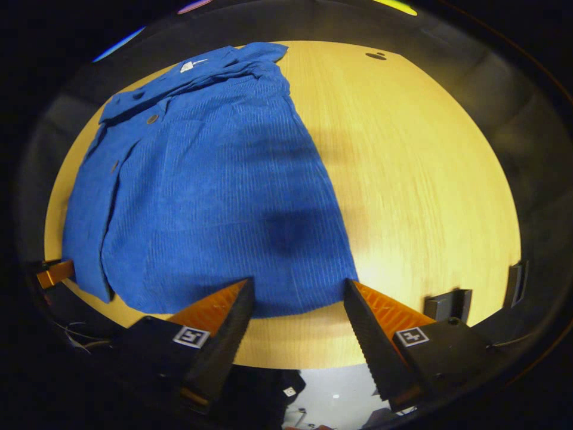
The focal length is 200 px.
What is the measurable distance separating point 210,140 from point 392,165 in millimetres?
199

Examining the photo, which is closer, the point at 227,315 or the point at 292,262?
the point at 227,315

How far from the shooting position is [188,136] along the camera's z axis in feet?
0.63

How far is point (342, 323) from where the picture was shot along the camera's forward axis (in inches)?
5.38

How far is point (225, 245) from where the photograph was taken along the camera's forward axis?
0.15 meters

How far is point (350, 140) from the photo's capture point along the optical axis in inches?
7.27

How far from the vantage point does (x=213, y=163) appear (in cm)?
17.7

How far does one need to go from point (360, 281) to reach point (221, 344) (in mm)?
118

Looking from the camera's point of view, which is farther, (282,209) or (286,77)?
(286,77)

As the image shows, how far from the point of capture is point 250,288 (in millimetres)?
133

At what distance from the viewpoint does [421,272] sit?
13.7cm

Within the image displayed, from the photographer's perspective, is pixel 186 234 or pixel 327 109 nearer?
pixel 186 234

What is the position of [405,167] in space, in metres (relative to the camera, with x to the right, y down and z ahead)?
(0.127, -0.059, 0.171)

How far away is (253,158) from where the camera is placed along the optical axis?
0.17 m

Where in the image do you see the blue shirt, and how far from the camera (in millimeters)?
(211, 192), 168 millimeters

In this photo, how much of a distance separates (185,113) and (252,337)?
32.1 cm

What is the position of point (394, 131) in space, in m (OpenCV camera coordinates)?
(0.131, -0.119, 0.189)

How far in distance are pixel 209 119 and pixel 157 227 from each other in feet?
0.52
